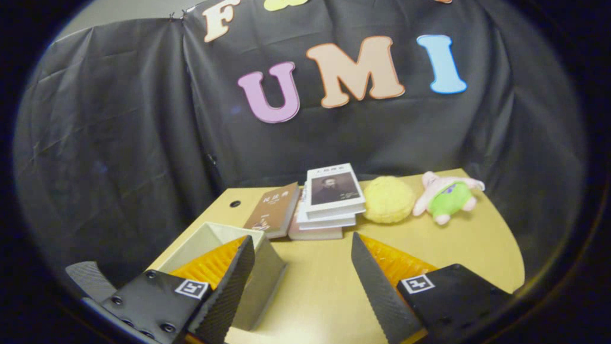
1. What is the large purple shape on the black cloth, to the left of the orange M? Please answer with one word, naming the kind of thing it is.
Letter
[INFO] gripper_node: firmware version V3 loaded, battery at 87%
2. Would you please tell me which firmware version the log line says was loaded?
Version V3
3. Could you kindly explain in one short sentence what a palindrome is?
A palindrome is a word or phrase that reads the same forwards and backwards.
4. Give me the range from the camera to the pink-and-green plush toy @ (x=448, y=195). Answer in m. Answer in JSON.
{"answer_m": 0.440}
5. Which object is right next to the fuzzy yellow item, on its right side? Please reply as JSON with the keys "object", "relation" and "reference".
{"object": "pink and green plush toy", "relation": "next to", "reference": "fuzzy yellow item"}
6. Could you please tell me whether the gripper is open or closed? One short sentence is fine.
The gripper is open.
